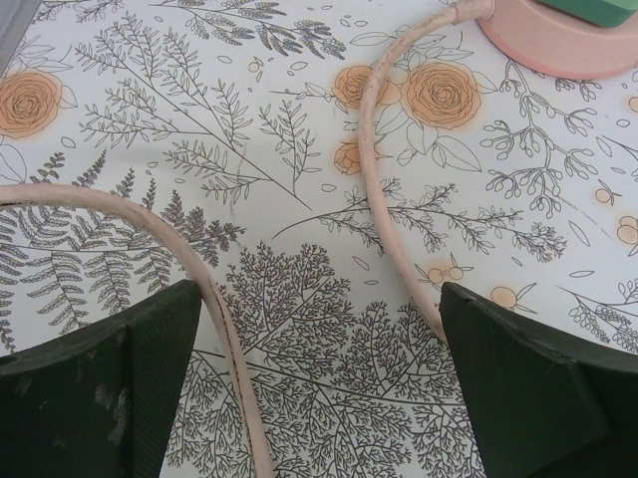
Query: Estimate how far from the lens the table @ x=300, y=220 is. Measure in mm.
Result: 182 mm.
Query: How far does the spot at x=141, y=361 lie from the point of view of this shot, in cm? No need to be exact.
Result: 10 cm.
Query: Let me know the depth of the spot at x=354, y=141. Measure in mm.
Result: 192 mm.
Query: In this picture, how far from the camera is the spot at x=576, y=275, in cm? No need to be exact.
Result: 17 cm.
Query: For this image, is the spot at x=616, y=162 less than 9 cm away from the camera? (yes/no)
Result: No.
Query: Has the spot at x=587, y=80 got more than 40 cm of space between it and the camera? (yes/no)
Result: No.
